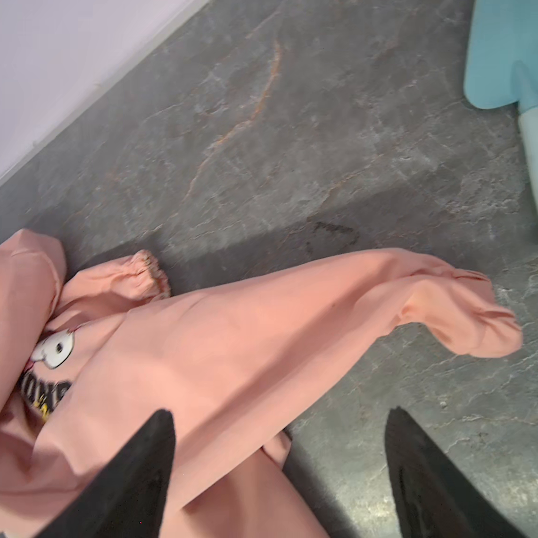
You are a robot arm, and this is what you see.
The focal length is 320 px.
Which side of centre, right or left, is the only one the light-blue trowel @ (532,96) is present in? Answer: right
Which image direction, right or left, takes a centred tool toward the sleeve cuff @ (472,321)? Answer: right
